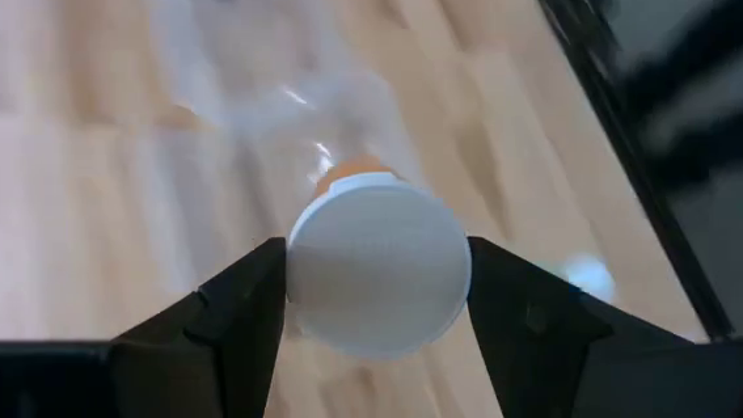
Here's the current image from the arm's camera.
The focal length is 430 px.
Could you tell me whether the white cap would fit into a gap 10 cm wide?
A: No
B: Yes
B

